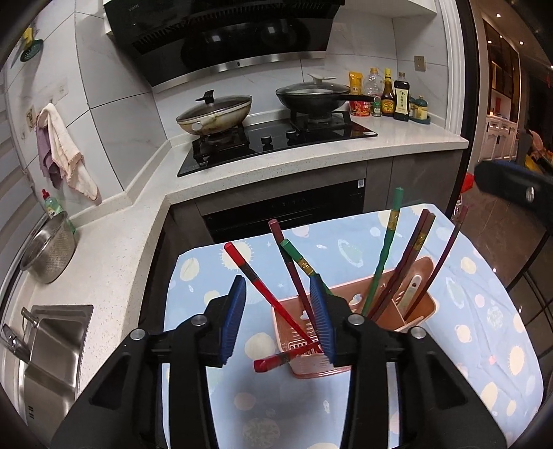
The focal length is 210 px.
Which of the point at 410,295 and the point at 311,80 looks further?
the point at 311,80

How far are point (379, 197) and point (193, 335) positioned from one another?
85.3 centimetres

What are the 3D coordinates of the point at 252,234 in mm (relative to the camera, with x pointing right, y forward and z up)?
(-90, 772, -37)

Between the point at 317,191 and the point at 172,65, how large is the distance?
2.831ft

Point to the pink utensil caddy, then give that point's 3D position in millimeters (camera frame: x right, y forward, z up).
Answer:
[422, 305], at (181, 205, -101)

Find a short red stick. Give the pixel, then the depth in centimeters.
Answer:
(276, 361), 9.7 centimeters

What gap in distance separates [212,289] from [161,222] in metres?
0.278

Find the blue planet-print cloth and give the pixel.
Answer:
(484, 310)

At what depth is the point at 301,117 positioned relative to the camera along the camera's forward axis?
86.9cm

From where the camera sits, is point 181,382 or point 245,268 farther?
point 245,268

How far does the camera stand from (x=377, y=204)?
31.53 inches

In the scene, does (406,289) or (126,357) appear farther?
(406,289)

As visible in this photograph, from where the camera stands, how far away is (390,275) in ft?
0.651

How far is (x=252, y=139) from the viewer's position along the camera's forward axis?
32.32 inches

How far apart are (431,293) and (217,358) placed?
15.11 inches

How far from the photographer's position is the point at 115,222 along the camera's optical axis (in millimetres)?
520

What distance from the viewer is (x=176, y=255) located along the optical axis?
60.0 centimetres

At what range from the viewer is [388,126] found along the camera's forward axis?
0.799 meters

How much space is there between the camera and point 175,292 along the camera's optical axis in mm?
378

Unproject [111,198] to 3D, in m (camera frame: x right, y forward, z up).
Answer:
(-0.548, 0.542, 0.084)
